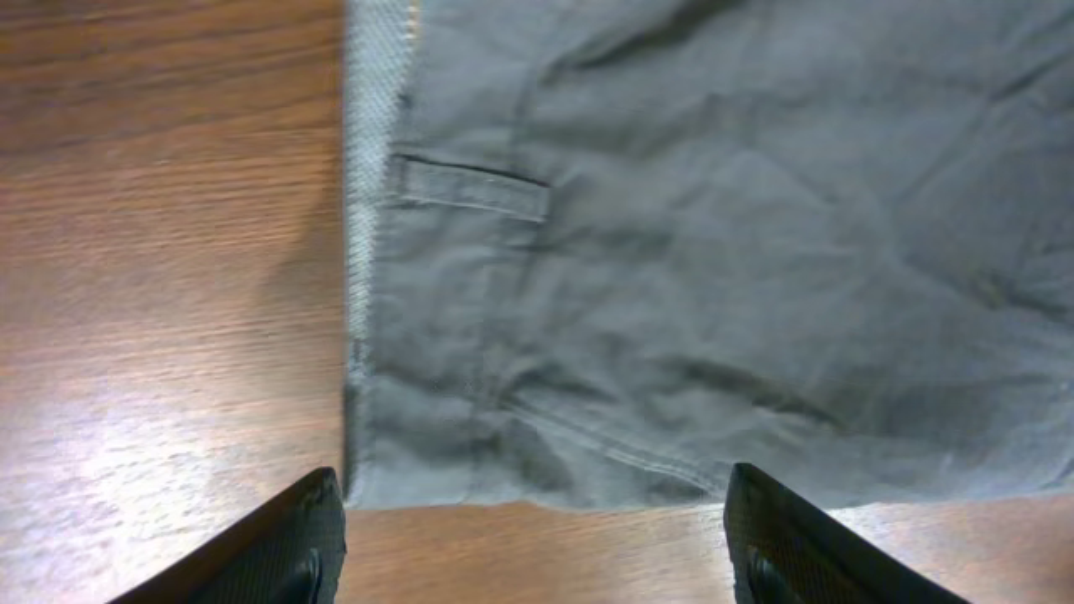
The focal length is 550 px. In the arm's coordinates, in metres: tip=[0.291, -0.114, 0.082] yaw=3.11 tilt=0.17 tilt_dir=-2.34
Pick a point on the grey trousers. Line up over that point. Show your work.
Grey trousers: at (710, 203)
Where the gripper would land: (507, 331)
Error right in the image ≈ 0.065 m
Error up in the image ≈ 0.037 m
Image right, in the arm's axes = (cos(yaw), sin(yaw)) = (cos(3.11), sin(3.11)) = (-1.000, 0.032)
Image up, in the arm's axes = (-sin(yaw), cos(yaw)) = (-0.032, -1.000)
Move = error right × image right + error up × image up = 0.065 × (-1.000, 0.032) + 0.037 × (-0.032, -1.000) = (-0.066, -0.035) m
Target = tip + move = (0.291, -0.114) + (-0.066, -0.035) = (0.225, -0.149) m
Length of the move = √((-0.066)² + (-0.035)²) = 0.075 m
Lined up already (within 0.02 m)? 0.075 ≥ 0.02, so no
